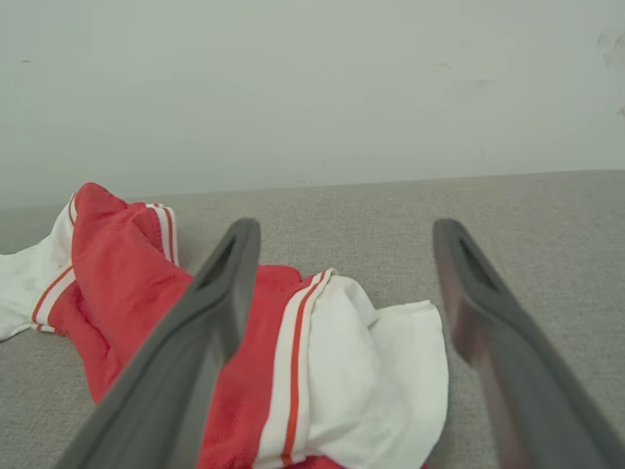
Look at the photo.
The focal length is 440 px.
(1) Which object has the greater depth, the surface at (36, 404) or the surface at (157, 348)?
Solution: The surface at (36, 404)
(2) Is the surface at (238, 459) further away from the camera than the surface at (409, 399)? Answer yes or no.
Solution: No
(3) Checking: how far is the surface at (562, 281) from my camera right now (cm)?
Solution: 30.2 cm
